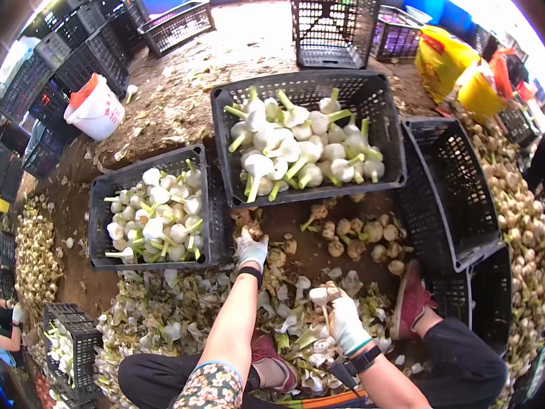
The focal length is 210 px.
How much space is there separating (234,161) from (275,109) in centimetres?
18.0

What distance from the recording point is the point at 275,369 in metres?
0.422

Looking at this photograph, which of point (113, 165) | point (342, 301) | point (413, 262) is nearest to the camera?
point (342, 301)

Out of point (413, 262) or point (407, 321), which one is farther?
point (413, 262)

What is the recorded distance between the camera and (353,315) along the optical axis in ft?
1.154

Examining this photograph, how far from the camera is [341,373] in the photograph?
283 millimetres

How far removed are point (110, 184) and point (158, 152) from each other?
0.218m

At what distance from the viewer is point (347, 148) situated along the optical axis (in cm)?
50.9

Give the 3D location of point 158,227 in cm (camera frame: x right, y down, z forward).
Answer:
(-28.4, 5.4, 46.8)

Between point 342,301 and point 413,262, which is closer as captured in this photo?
point 342,301

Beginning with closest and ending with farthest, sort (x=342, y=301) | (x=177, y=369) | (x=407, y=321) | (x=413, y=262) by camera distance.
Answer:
(x=177, y=369) → (x=342, y=301) → (x=407, y=321) → (x=413, y=262)

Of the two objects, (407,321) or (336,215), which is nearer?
(407,321)

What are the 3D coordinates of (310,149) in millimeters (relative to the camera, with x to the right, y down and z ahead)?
(92, -134, 490)

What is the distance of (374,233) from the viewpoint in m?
0.564

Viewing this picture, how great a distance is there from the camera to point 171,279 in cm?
57.1

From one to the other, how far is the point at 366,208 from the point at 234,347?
1.836ft

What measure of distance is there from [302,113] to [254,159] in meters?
0.199

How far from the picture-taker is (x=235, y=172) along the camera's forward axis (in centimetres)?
55.7

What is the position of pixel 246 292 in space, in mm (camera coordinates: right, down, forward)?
(-54, 181, 405)

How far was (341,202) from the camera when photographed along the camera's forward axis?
0.874 metres

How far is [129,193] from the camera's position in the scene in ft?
1.862

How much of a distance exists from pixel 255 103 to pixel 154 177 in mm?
337

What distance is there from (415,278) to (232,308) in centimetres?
51.8
